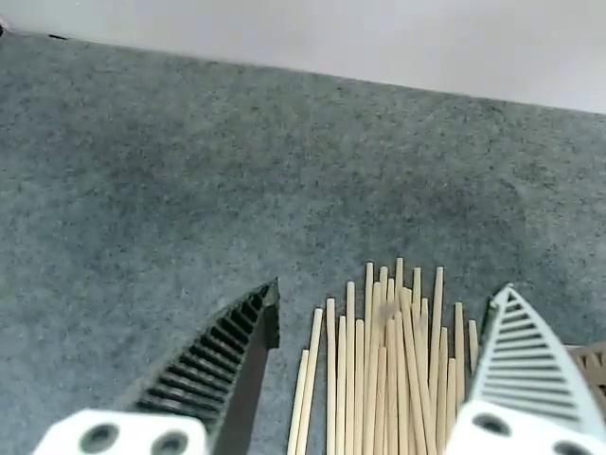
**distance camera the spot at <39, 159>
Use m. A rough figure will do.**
It's about 0.33 m away.

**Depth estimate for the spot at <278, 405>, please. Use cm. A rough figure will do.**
Somewhere near 28 cm.

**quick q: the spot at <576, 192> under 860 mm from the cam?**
Yes

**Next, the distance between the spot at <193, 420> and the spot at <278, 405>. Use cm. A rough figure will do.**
Around 22 cm, point to point.

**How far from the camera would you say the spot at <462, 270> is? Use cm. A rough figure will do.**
33 cm.

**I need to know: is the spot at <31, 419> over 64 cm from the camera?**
No

